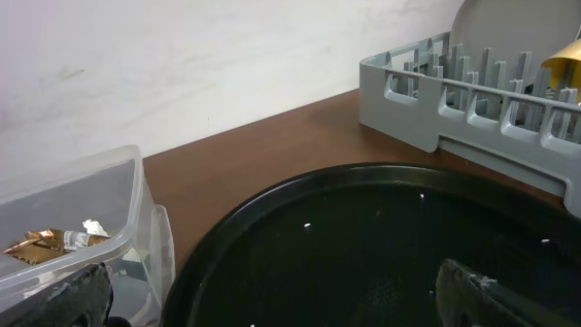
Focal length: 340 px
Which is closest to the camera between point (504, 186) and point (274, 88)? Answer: That would be point (504, 186).
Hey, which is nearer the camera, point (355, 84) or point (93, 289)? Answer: It looks like point (93, 289) is nearer.
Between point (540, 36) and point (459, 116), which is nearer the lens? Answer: Should be point (459, 116).
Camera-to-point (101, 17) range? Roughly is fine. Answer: The camera is 48 cm from point (101, 17).
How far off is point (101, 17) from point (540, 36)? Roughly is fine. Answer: 65 cm or so.
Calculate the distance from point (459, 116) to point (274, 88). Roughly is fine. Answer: Just about 34 cm.
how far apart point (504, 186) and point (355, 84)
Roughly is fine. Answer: Approximately 43 cm.
